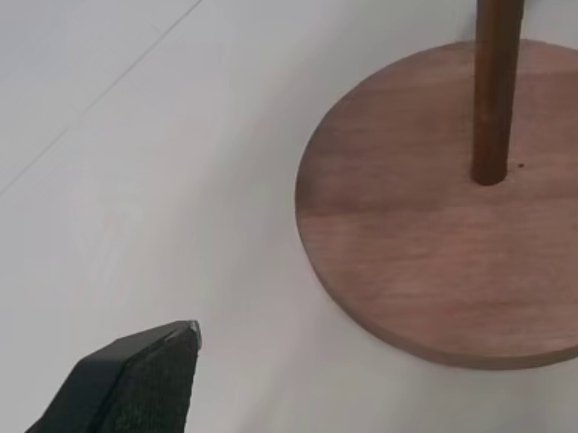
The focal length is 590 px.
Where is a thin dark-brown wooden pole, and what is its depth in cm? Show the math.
Pixel: (499, 74)
Edge pixels: (476, 53), (517, 55)
Size in the image = sqrt((517 - 476)^2 + (55 - 53)^2) = 41 px
Physical size ≈ 1.0 cm
Depth = focal length * physical size / size in the image = 590 * 1.0 / 41 = 14.4 cm
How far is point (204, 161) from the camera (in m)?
0.24
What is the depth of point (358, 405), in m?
0.18
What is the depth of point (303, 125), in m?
0.24
